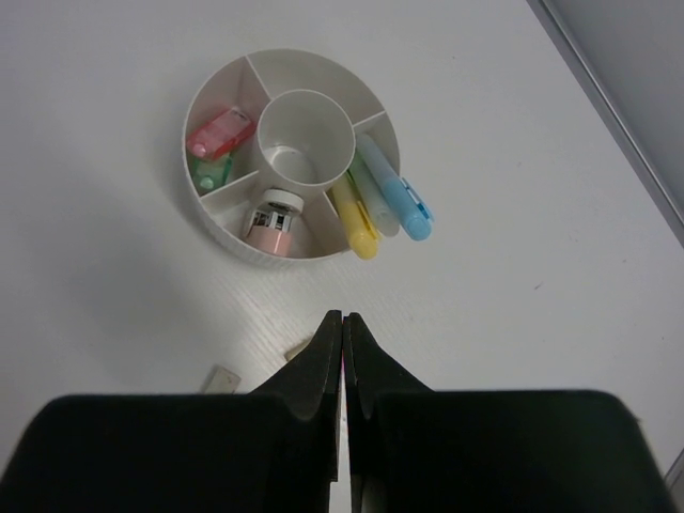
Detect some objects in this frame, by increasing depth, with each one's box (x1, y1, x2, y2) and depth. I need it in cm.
1. blue highlighter: [357, 134, 434, 240]; 24.6 cm
2. yellow highlighter: [331, 173, 379, 260]; 25.8 cm
3. small bottle: [191, 154, 233, 196]; 26.1 cm
4. small bottle: [244, 189, 304, 256]; 26.6 cm
5. white round organizer: [182, 49, 400, 268]; 28.0 cm
6. small bottle: [186, 107, 256, 161]; 28.5 cm

